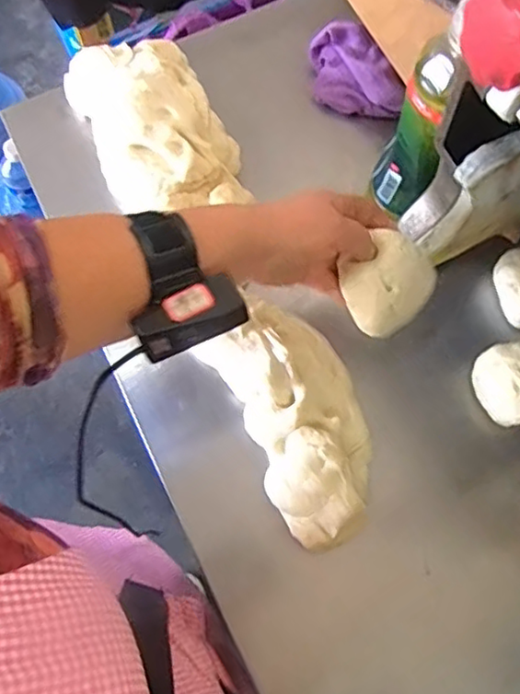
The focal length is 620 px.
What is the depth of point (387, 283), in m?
0.46
